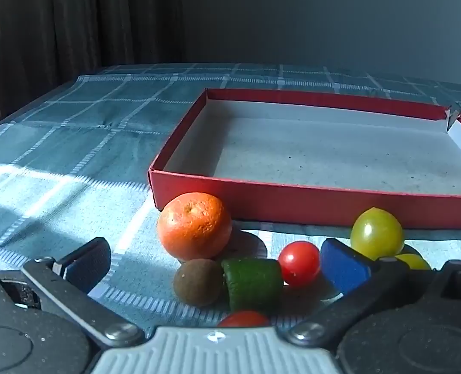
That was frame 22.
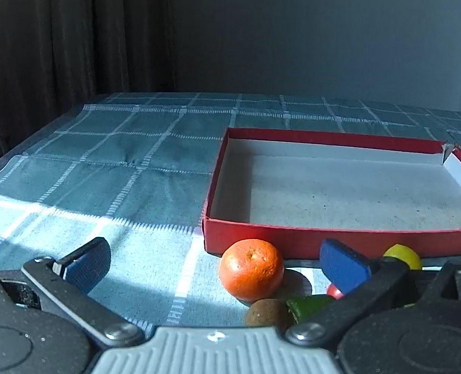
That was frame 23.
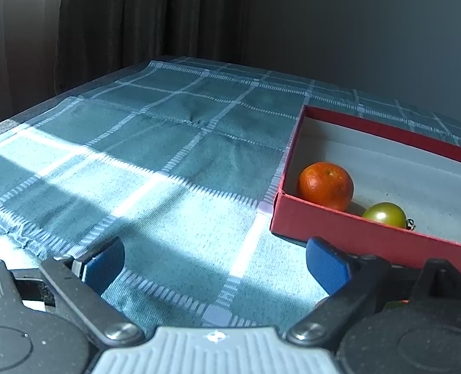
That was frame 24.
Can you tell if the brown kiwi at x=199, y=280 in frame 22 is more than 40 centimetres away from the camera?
no

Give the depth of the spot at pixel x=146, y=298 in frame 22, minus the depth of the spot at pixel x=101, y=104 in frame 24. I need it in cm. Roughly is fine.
-21 centimetres

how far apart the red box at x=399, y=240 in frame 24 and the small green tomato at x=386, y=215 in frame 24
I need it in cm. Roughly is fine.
2 centimetres

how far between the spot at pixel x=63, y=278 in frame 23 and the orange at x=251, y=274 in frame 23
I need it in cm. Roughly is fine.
13 centimetres

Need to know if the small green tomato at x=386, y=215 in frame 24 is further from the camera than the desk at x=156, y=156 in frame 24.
no

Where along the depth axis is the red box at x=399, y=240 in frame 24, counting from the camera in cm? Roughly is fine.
19 centimetres

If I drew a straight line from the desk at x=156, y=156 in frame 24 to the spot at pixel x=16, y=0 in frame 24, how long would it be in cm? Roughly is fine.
62 centimetres

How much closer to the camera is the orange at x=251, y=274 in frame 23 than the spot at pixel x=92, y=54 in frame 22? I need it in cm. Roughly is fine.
63 centimetres

